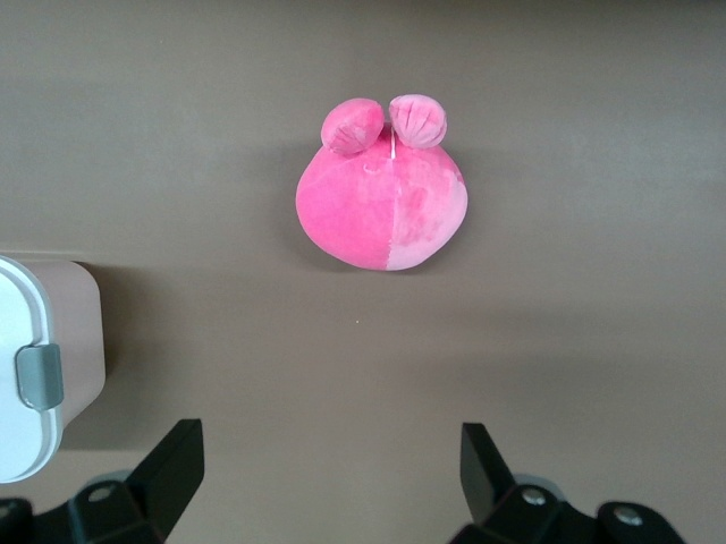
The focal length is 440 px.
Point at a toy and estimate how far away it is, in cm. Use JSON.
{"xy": [381, 193], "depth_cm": 41.9}
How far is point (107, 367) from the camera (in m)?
0.59
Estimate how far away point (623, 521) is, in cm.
9.4
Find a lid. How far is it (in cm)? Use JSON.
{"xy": [31, 382], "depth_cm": 42.1}
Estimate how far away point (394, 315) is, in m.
0.58
